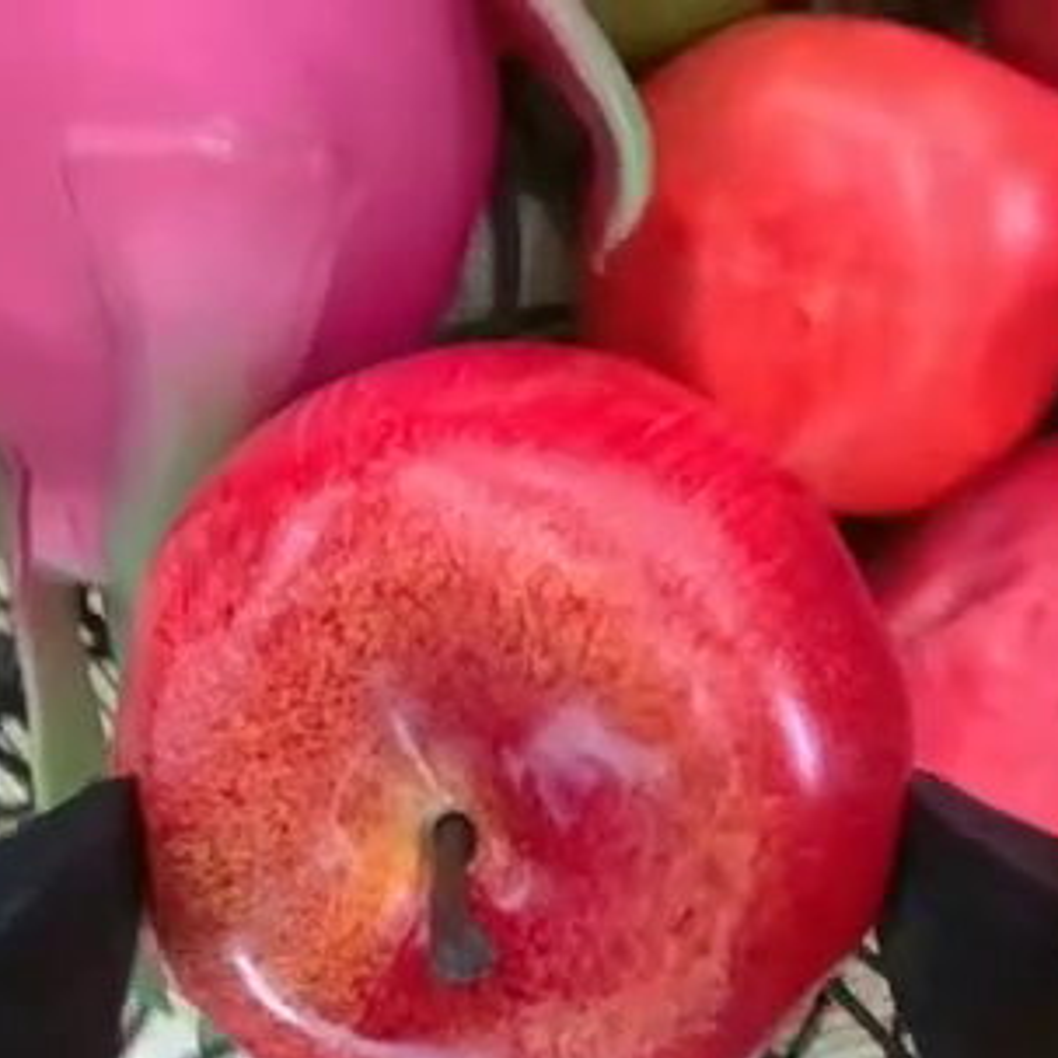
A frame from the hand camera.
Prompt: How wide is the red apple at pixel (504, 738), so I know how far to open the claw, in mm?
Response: 68 mm.

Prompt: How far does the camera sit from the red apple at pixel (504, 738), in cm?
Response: 9.3 cm.

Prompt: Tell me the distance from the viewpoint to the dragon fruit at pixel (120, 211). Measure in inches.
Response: 4.4 in.

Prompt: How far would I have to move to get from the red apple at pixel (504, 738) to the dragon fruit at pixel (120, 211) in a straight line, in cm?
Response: 6.5 cm.

